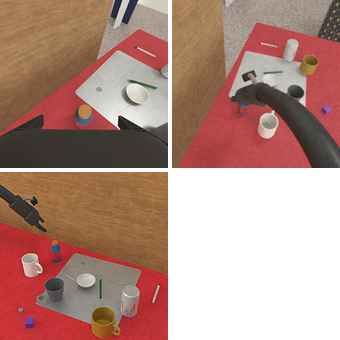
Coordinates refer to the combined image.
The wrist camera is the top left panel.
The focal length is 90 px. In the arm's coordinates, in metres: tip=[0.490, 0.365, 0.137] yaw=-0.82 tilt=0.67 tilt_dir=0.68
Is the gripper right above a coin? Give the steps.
Coin: pixel (99, 89)
Spot straight below the gripper: (77, 133)
Error right in the picture ≈ 0.082 m
Error up in the picture ≈ 0.155 m
Picture right, in the arm's axes = (cos(yaw), sin(yaw)) = (cos(-0.82), sin(-0.82)) = (0.682, -0.731)
Picture up, in the arm's axes = (-sin(yaw), cos(yaw)) = (0.731, 0.682)
Move = error right · picture right + error up · picture up = 0.082 · (0.682, -0.731) + 0.155 · (0.731, 0.682) = (0.169, 0.046) m
Target = tip + move = (0.490, 0.365) + (0.169, 0.046) = (0.659, 0.411) m
Length of the move = √(0.169² + 0.046²) = 0.175 m
Lined up (within 0.02 m)? 0.175 ≥ 0.02, so no
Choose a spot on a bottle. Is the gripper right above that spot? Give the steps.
Bottle: pixel (84, 115)
Spot straight below the gripper: (77, 133)
Error right in the picture ≈ 0.011 m
Error up in the picture ≈ 0.027 m
Picture right, in the arm's axes = (cos(yaw), sin(yaw)) = (cos(-0.82), sin(-0.82)) = (0.682, -0.731)
Picture up, in the arm's axes = (-sin(yaw), cos(yaw)) = (0.731, 0.682)
Move = error right · picture right + error up · picture up = 0.011 · (0.682, -0.731) + 0.027 · (0.731, 0.682) = (0.027, 0.010) m
Target = tip + move = (0.490, 0.365) + (0.027, 0.010) = (0.517, 0.375) m
Length of the move = √(0.027² + 0.010²) = 0.029 m
Lined up (within 0.02 m)? 0.029 ≥ 0.02, so no
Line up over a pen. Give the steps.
Pen: pixel (142, 84)
Spot straight below the gripper: (77, 133)
Error right in the picture ≈ 0.274 m
Error up in the picture ≈ 0.188 m
Picture right, in the arm's axes = (cos(yaw), sin(yaw)) = (cos(-0.82), sin(-0.82)) = (0.682, -0.731)
Picture up, in the arm's axes = (-sin(yaw), cos(yaw)) = (0.731, 0.682)
Move = error right · picture right + error up · picture up = 0.274 · (0.682, -0.731) + 0.188 · (0.731, 0.682) = (0.324, -0.072) m
Target = tip + move = (0.490, 0.365) + (0.324, -0.072) = (0.814, 0.293) m
Length of the move = √(0.324² + (-0.072)²) = 0.332 m
Lined up to begin with (within 0.02 m)? 0.332 ≥ 0.02, so no
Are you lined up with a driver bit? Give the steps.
Driver bit: pixel (124, 109)
Spot straight below the gripper: (77, 133)
Error right in the picture ≈ 0.167 m
Error up in the picture ≈ 0.075 m
Picture right, in the arm's axes = (cos(yaw), sin(yaw)) = (cos(-0.82), sin(-0.82)) = (0.682, -0.731)
Picture up, in the arm's axes = (-sin(yaw), cos(yaw)) = (0.731, 0.682)
Move = error right · picture right + error up · picture up = 0.167 · (0.682, -0.731) + 0.075 · (0.731, 0.682) = (0.169, -0.071) m
Target = tip + move = (0.490, 0.365) + (0.169, -0.071) = (0.659, 0.294) m
Length of the move = √(0.169² + (-0.071)²) = 0.183 m
Lined up (within 0.02 m)? 0.183 ≥ 0.02, so no
